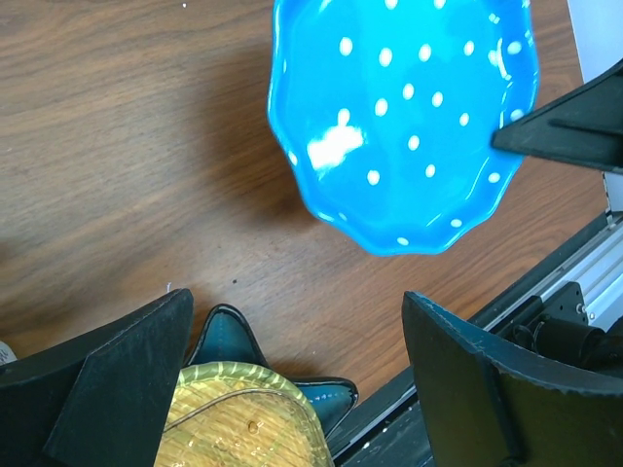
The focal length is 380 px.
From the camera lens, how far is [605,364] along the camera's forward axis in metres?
0.360

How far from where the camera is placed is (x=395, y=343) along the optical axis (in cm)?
36.7

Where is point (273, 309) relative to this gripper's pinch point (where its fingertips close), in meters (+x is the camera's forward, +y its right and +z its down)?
(0.158, -0.028, 0.035)

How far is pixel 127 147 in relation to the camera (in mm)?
253

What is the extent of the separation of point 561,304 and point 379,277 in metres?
0.289

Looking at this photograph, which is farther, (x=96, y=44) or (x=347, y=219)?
(x=96, y=44)

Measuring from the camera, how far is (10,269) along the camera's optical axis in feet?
0.739

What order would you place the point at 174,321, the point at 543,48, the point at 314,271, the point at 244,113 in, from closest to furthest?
the point at 174,321 < the point at 244,113 < the point at 314,271 < the point at 543,48

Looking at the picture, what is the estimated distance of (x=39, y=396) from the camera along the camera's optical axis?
2.54 inches

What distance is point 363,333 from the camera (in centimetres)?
34.8

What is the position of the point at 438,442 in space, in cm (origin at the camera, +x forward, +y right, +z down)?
(10.7, 3.4, 5.8)

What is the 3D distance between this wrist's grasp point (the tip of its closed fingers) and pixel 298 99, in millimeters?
108

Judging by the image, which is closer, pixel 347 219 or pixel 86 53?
pixel 347 219

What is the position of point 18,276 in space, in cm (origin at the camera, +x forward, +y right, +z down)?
(22.7, -18.2, 2.4)

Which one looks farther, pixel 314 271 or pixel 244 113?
pixel 314 271

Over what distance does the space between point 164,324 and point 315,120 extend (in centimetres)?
13.4

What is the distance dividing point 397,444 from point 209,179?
11.95 inches

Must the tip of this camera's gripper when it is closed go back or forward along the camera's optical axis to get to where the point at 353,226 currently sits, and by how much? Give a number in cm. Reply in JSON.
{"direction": "forward", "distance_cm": 7.0}

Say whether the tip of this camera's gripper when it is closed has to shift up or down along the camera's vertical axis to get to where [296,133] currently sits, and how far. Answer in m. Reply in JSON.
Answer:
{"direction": "up", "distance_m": 0.078}

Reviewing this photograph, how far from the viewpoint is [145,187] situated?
259mm

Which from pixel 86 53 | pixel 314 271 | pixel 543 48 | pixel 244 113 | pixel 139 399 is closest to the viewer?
pixel 139 399

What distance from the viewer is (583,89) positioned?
0.235 metres

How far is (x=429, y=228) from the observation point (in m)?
0.256

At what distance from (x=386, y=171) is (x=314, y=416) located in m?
0.181

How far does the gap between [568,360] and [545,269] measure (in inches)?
4.88

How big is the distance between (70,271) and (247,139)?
152 millimetres

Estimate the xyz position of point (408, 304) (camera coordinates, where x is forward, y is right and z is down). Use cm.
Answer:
(14.1, 3.4, 2.5)
